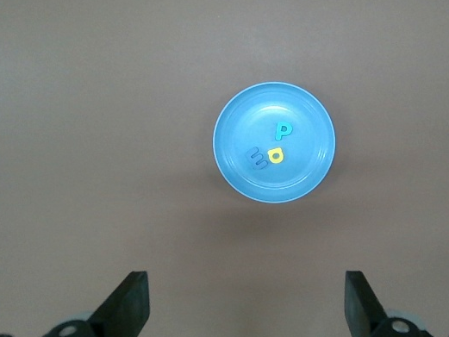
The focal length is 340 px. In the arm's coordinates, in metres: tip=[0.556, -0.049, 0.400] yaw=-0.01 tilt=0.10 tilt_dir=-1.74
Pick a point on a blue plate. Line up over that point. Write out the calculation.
Blue plate: at (275, 134)
Where the gripper would land: (266, 145)
Offset right in the image ≈ 0.015 m
Offset up in the image ≈ 0.020 m
Image right, in the arm's axes = (cos(yaw), sin(yaw)) = (cos(-0.01), sin(-0.01)) = (1.000, -0.010)
Image up, in the arm's axes = (-sin(yaw), cos(yaw)) = (0.010, 1.000)
Move = offset right · image right + offset up · image up = 0.015 · (1.000, -0.010) + 0.020 · (0.010, 1.000) = (0.015, 0.020) m
Target = tip + move = (0.556, -0.049) + (0.015, 0.020) = (0.571, -0.029) m
Length of the move = √(0.015² + 0.020²) = 0.025 m
Lined up already (within 0.02 m)? 0.025 ≥ 0.02, so no
